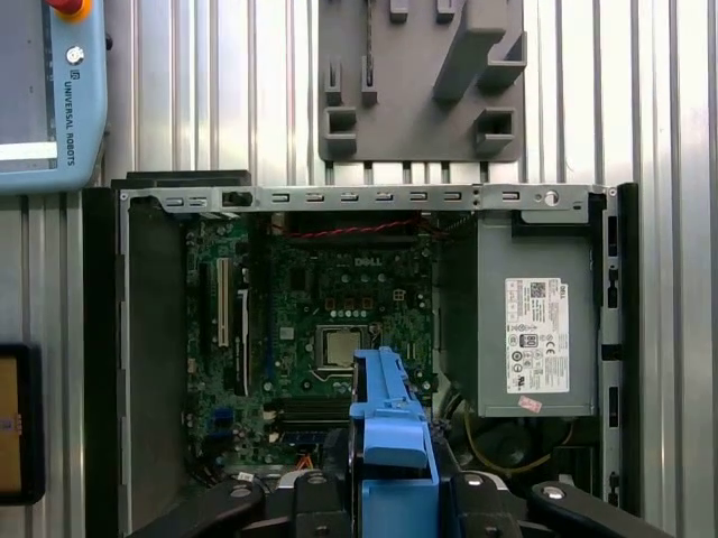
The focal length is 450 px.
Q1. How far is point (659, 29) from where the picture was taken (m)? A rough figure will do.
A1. 0.45

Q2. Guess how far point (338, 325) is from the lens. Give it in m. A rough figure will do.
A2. 0.44

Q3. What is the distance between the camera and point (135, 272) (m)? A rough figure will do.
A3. 0.30

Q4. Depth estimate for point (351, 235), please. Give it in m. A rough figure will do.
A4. 0.30

